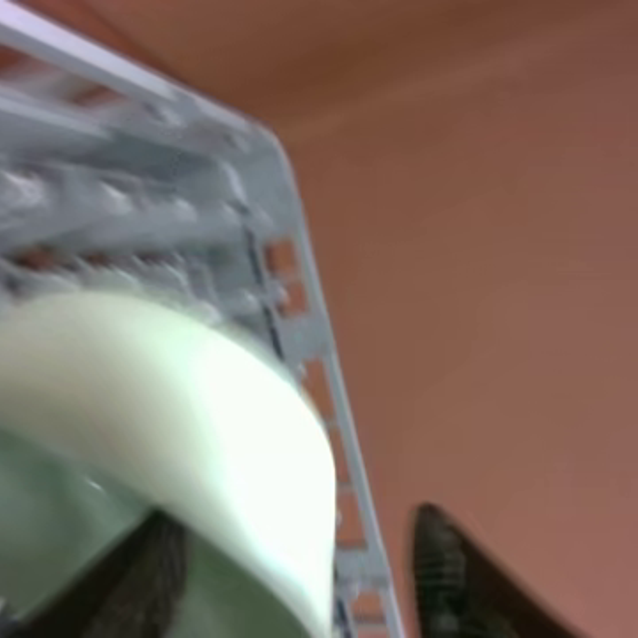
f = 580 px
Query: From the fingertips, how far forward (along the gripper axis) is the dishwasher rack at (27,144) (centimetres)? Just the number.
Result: 20.8
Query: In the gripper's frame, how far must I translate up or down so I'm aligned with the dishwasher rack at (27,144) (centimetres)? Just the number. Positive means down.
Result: -3.3
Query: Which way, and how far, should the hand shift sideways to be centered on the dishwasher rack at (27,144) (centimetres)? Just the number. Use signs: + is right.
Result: -12.9
